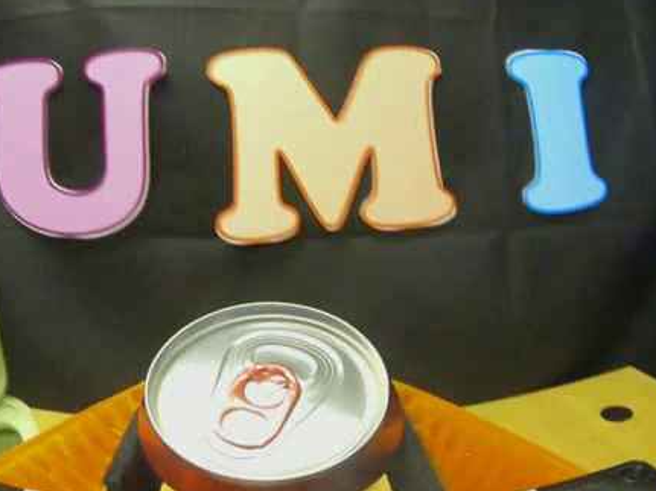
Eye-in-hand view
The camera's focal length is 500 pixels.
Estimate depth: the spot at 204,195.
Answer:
62.9 cm
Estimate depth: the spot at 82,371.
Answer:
68.0 cm
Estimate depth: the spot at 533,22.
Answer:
62.9 cm
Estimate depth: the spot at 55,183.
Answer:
60.2 cm
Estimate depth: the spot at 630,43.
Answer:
60.4 cm
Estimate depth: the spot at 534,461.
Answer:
9.6 cm
